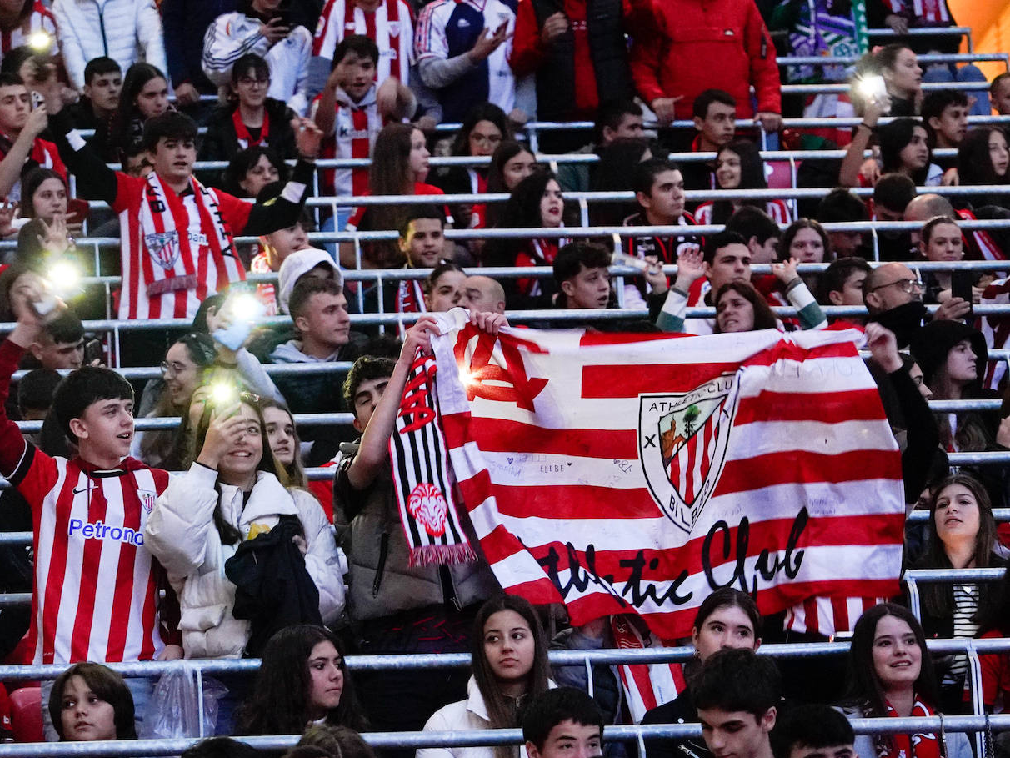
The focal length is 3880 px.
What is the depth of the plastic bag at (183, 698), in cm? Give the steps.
Edge pixels: (152, 696), (225, 696)
Real size ≈ 23.0 cm
Size in the image = 225 − 152 = 73 px
Distance from the camera = focal length × real size / size in the image = 3880 × 23.0 / 73 = 1222.5 cm
